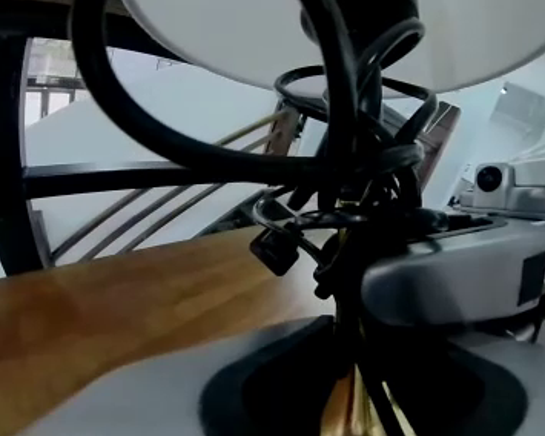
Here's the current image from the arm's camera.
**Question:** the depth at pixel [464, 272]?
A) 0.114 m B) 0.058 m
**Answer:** B

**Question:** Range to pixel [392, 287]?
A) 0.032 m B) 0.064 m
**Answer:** B

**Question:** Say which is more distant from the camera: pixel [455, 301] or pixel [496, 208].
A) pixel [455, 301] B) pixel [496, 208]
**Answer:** B

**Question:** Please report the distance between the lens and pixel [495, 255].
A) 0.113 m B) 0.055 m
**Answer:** B

